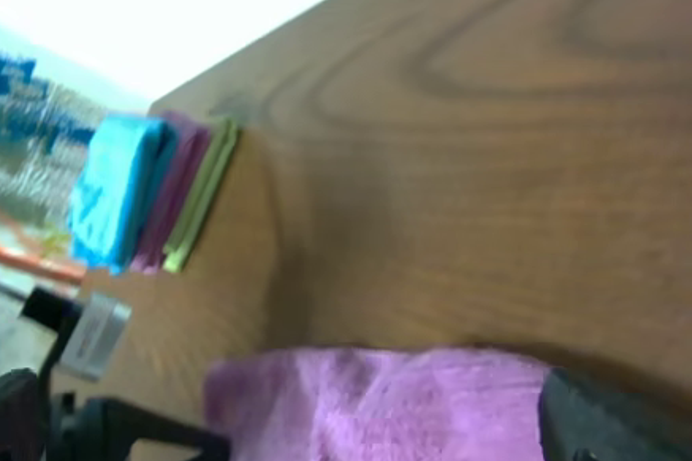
Operator: Find: distance between gripper tips and the green cloth at pixel <182, 238>. (in centimetres) No need to be exact. Number only.
Robot: 40
Operator: can u tell if the purple cloth at pixel <192, 133> is left or right of gripper
Robot: left
Operator: How far would my fingertips travel in a straight line to get to the blue cloth at pixel <133, 143>? (in centimetres) No need to be exact. Number only.
Robot: 41
Operator: Distance the end effector must still advance to draw level with the white tag? (in centimetres) No need to be exact. Number only.
Robot: 14
Operator: If we only count the gripper's forward direction, how far is the purple cloth at pixel <192, 133> from the fingertips? (in centimetres) No need to be exact. Number only.
Robot: 40
Operator: How much lateral travel brings the tool tip in line with the white tag? (in centimetres) No need to be exact. Number only. Count left as positive.
Robot: 10
